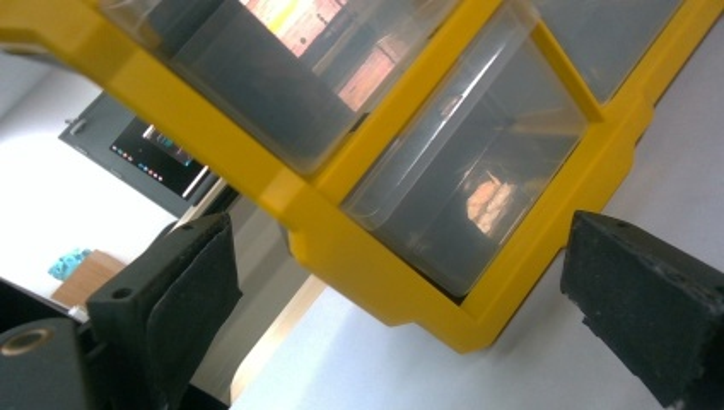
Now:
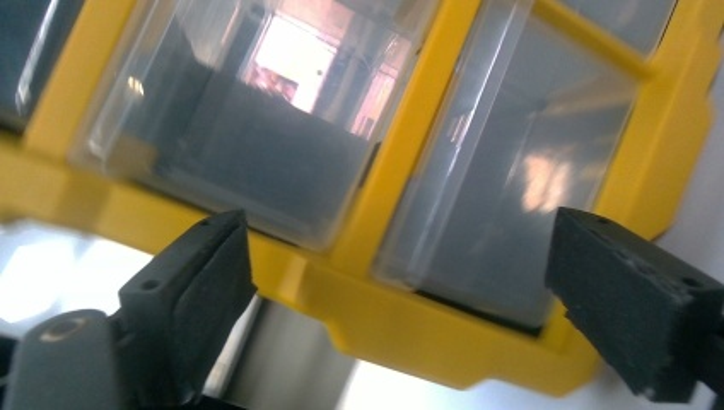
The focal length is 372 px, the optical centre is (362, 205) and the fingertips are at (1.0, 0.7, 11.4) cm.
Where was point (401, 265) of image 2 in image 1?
[368, 207]
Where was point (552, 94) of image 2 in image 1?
[521, 115]
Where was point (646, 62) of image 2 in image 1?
[599, 109]
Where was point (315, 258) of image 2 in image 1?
[298, 177]
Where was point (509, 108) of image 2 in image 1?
[482, 118]
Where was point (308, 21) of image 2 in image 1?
out of view
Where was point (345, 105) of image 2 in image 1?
[336, 62]
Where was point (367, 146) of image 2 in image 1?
[356, 114]
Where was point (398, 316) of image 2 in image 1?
[355, 246]
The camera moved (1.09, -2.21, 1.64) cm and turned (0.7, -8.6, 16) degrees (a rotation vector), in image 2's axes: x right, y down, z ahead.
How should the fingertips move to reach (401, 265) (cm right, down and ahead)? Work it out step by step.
Same point in image 1: (368, 207)
Lens distortion: small
With the camera's turn undone = (368, 207) rotated by (-0.7, 8.6, -16) degrees = (425, 202)
Shift in y = 202 − 265 = -63 px
Pixels from centre = 202 − 205 = -3 px
Depth = (focal length × move down − pixels from centre × move ahead) ÷ shift = (372 × (-2.21) − (-3) × 1.64) ÷ (-63) = (-822.12 − (-4.92)) ÷ (-63) = -817.2 ÷ (-63) = 13.0 cm
Right of the camera = (x − centre x) × depth ÷ focal length = (401 − 362) × 13.0 ÷ 372 = 1.4 cm
Down from the camera = (y − centre y) × depth ÷ focal length = (265 − 205) × 13.0 ÷ 372 = 2.1 cm
From the fingertips = (right, down, depth) − fingertips = (1.4, 2.1, 13.0) − (1.0, 0.7, 11.4) = (0.4, 1.4, 1.6) cm
Between the fingers? no
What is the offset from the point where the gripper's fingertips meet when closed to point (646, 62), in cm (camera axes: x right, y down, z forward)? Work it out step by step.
Same point in image 1: (599, 109)
Lens distortion: small
With the camera's turn undone = (599, 109) rotated by (-0.7, 8.6, -16) degrees = (643, 27)
Shift in y = 27 − 62 = -35 px
Pixels from centre = 27 − 205 = -178 px
Depth = (focal length × move down − pixels from centre × move ahead) ÷ shift = (372 × (-2.21) − (-178) × 1.64) ÷ (-35) = (-822.12 − (-291.92)) ÷ (-35) = -530.2 ÷ (-35) = 15.1 cm
Right of the camera ≈ 11.7 cm
Down from the camera ≈ -5.9 cm
From the fingertips = (right, down, depth) − fingertips = (11.7, -5.9, 15.1) − (1.0, 0.7, 11.4) = (10.7, -6.6, 3.7) cm
Between the fingers? no
